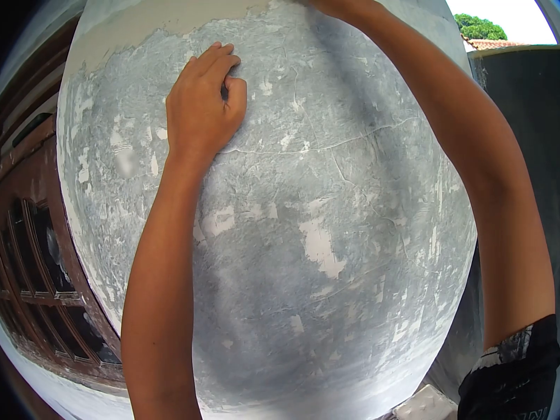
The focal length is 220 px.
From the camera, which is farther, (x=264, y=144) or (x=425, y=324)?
(x=425, y=324)

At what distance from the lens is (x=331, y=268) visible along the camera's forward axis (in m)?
0.324

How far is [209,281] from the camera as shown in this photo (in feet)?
0.942

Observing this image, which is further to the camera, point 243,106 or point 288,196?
point 288,196

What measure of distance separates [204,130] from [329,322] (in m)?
0.367

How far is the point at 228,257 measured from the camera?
0.287 metres

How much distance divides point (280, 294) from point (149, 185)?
24.7 cm

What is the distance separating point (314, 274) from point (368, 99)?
0.935 feet

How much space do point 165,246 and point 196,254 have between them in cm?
11.3

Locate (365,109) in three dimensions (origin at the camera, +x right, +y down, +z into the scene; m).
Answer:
(0.125, -0.152, 0.278)

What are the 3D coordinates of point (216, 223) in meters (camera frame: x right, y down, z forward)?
(-0.084, 0.018, 0.274)

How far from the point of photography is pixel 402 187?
32.2 cm

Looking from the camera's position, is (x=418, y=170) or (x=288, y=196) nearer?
(x=288, y=196)

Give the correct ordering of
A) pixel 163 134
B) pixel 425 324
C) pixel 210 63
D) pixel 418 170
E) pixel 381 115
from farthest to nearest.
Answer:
pixel 425 324 → pixel 418 170 → pixel 381 115 → pixel 163 134 → pixel 210 63

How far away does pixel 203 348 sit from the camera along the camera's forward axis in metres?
0.310

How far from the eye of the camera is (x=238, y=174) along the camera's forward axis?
0.266 m

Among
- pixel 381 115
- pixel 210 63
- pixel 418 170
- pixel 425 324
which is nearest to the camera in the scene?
pixel 210 63

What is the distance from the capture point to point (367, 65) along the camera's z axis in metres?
0.262

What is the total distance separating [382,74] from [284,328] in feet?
1.511

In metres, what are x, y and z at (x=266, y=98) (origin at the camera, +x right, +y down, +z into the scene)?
(-0.020, -0.143, 0.250)

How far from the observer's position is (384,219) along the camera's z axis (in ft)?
1.074

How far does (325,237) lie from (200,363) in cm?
34.2

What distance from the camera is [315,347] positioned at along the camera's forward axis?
36.0 cm
